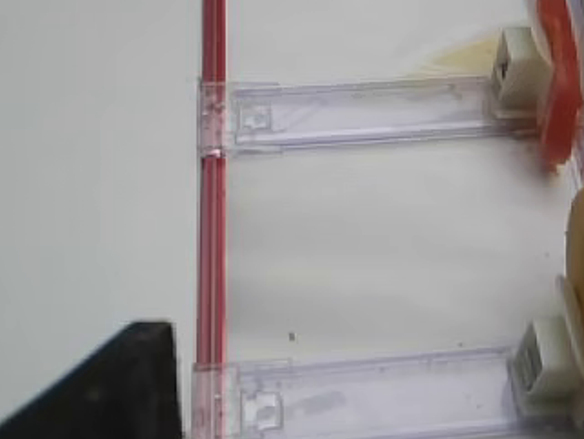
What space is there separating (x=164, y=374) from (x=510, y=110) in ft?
1.008

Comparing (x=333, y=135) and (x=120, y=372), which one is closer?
(x=120, y=372)

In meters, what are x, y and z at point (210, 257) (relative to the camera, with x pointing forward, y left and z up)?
(0.374, 0.033, -0.016)

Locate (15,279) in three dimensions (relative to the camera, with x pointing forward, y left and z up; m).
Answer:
(0.375, 0.110, -0.024)

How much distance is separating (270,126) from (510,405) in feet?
0.534

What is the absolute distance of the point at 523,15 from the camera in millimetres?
432

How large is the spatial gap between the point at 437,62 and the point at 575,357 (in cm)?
18.0

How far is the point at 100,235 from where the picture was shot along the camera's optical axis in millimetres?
383

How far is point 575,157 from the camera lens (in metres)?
0.388

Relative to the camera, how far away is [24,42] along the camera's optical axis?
0.440 metres

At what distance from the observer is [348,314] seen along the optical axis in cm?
35.7

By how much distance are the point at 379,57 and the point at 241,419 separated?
0.604ft

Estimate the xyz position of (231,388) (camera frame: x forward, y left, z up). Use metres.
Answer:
(0.345, 0.022, -0.064)

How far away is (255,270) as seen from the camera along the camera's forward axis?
0.370 metres

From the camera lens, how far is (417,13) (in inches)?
17.20

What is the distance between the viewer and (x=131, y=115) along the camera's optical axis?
414 mm

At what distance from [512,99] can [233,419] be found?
0.180 m

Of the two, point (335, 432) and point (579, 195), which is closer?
point (579, 195)

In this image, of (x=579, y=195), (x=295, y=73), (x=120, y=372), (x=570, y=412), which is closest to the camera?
(x=120, y=372)

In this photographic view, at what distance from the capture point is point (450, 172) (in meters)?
0.388

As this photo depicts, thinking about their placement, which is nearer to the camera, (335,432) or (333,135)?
(335,432)

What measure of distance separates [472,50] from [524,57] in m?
0.063

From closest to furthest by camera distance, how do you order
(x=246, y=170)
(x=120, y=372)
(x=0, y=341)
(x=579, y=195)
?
(x=120, y=372)
(x=579, y=195)
(x=0, y=341)
(x=246, y=170)
